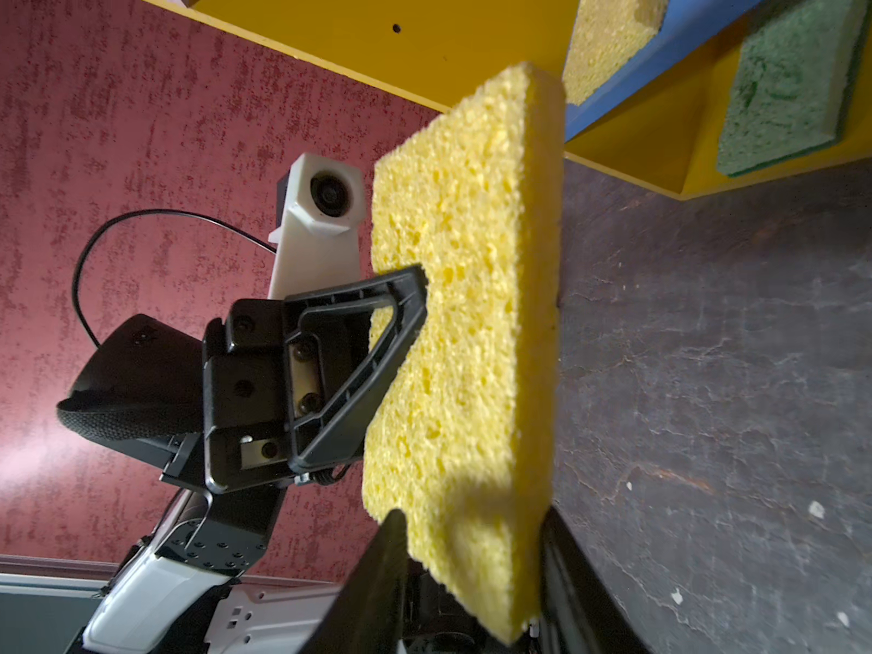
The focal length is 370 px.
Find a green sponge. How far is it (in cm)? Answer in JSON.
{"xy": [790, 89], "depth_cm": 22.1}
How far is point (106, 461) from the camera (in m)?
0.595
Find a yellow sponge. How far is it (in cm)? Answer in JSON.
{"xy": [467, 187], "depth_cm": 9.4}
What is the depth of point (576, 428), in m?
0.417
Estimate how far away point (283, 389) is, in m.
0.158
